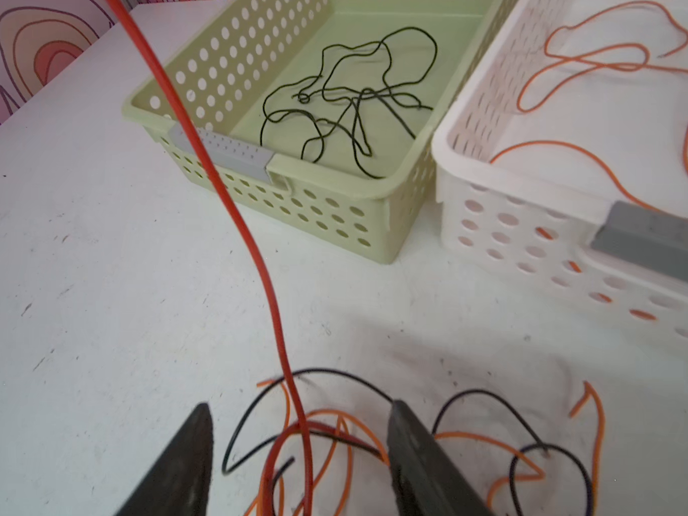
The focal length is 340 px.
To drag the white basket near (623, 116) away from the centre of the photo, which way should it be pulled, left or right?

right

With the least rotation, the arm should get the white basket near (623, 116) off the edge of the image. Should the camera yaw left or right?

left

